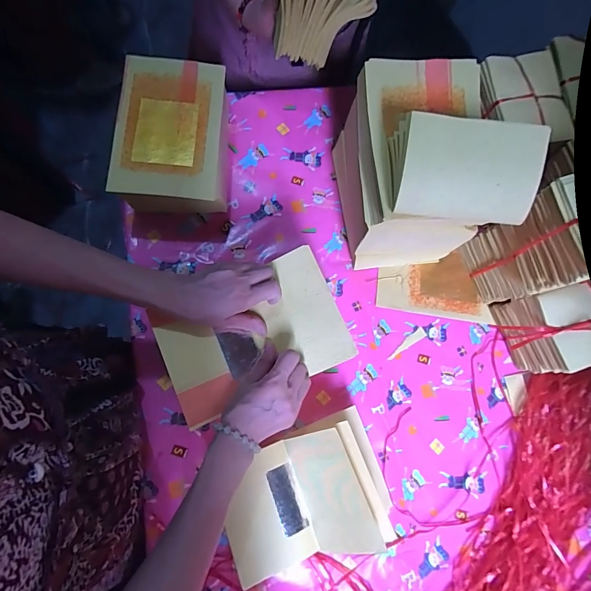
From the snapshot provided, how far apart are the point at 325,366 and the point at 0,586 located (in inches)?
13.46

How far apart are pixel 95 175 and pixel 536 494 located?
1.67 metres

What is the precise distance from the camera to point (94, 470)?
39.8 cm

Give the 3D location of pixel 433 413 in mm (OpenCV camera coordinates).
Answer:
(233, 198, 610)

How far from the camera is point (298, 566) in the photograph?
543mm

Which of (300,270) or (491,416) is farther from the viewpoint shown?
(491,416)

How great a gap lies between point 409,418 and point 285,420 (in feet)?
0.93

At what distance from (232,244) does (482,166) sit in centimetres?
39.8

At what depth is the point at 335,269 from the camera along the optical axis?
64.3 centimetres

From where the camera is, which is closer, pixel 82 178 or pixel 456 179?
pixel 456 179

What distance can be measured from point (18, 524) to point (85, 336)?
0.32 metres

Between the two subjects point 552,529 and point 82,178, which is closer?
point 552,529

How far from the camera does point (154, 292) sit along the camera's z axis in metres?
0.41

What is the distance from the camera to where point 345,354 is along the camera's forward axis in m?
0.46

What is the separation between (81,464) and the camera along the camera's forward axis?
0.39m

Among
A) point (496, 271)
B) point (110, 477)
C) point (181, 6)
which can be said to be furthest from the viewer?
point (181, 6)

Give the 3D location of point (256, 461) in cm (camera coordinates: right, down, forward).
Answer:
(-5.6, 23.9, 51.9)

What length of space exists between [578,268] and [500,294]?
0.18 m

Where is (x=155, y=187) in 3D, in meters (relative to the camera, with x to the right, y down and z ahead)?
(-0.206, -0.159, 0.532)

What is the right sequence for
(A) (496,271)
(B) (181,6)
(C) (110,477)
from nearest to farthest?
(C) (110,477), (A) (496,271), (B) (181,6)

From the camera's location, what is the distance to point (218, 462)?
0.39 meters

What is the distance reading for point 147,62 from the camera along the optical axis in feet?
1.85

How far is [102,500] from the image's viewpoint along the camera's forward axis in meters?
0.40
